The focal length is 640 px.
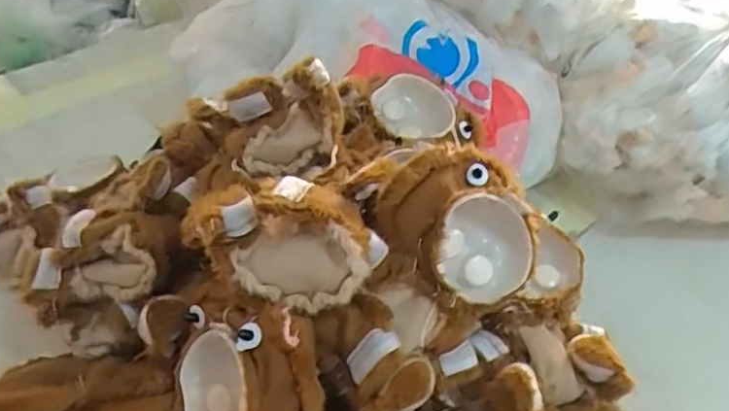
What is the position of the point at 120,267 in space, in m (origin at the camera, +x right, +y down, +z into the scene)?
(-0.137, 0.035, 0.355)

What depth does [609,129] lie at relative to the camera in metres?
0.551

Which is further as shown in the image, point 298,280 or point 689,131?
point 689,131

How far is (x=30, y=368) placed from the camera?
1.216 feet

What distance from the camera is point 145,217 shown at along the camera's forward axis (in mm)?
360

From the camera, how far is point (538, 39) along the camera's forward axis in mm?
613

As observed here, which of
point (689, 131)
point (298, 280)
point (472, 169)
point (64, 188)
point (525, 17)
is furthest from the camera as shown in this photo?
point (525, 17)

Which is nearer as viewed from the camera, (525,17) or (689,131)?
(689,131)

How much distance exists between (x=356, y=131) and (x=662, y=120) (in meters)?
0.278

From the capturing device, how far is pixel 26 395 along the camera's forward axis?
339mm

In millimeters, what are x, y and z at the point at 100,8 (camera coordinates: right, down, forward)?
(-404, -302, 956)

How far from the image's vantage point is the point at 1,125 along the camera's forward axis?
56.4 centimetres

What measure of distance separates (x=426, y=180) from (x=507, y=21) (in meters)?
0.304

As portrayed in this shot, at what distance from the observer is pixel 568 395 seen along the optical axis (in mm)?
360

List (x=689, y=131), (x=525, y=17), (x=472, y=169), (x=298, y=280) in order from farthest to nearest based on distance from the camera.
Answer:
(x=525, y=17)
(x=689, y=131)
(x=472, y=169)
(x=298, y=280)

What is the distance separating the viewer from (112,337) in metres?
0.373

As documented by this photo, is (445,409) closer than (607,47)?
Yes

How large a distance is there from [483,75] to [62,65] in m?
0.470

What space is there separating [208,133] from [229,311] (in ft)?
0.493

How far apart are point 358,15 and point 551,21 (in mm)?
185

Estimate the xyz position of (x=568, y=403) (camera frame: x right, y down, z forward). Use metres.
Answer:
(0.114, 0.112, 0.370)

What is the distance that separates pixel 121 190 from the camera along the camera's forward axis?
393 millimetres

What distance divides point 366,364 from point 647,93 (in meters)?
0.382
